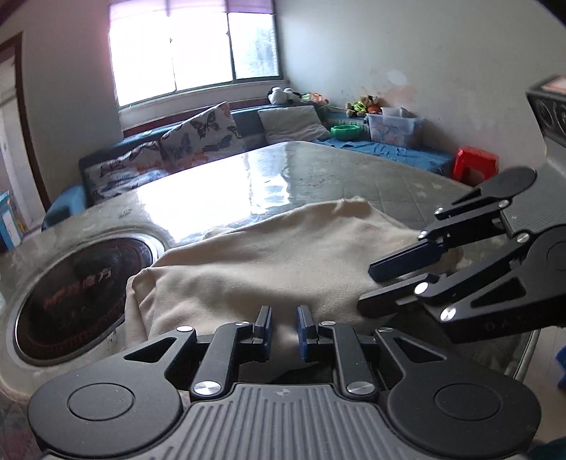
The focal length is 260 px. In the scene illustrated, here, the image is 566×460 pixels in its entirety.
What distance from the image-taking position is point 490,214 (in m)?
0.140

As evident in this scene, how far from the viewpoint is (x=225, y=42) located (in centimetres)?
222.8

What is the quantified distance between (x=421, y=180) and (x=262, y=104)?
2541 millimetres

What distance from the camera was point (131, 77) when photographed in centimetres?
189.6

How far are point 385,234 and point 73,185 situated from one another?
1.982m

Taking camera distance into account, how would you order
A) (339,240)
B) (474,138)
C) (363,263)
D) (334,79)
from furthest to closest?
(334,79)
(474,138)
(339,240)
(363,263)

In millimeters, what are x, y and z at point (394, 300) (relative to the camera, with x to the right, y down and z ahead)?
(69, 31, 153)

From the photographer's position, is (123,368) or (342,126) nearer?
(123,368)

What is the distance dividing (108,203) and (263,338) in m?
0.545

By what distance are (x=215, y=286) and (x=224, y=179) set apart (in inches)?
13.53

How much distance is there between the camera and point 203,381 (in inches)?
2.60

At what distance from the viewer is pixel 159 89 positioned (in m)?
2.140

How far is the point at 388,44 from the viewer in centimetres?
157.7

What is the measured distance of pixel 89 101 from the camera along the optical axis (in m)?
1.313

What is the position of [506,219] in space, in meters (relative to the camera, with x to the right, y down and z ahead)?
(0.139, -0.019, 0.120)

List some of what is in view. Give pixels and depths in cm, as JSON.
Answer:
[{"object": "cream garment", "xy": [269, 255], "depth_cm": 22.7}, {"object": "red stool", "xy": [476, 166], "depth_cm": 124.3}, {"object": "round dark hotplate", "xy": [67, 283], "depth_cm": 25.2}]

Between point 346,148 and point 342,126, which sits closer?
point 346,148

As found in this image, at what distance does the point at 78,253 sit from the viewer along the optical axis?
0.313 meters
